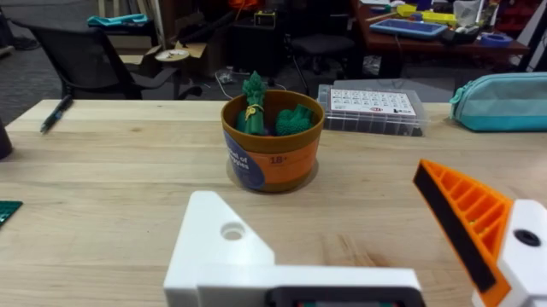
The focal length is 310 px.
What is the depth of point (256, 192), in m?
0.434
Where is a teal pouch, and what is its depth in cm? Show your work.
Position in the image: (498, 102)
Edges: (498, 74), (498, 130)
Size in the image = 130 − 74 = 56 px
Physical size ≈ 10.0 cm
Depth = focal length × physical size / size in the image = 310 × 10.0 / 56 = 55.4 cm
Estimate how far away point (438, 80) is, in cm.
169.6
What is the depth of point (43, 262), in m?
0.341
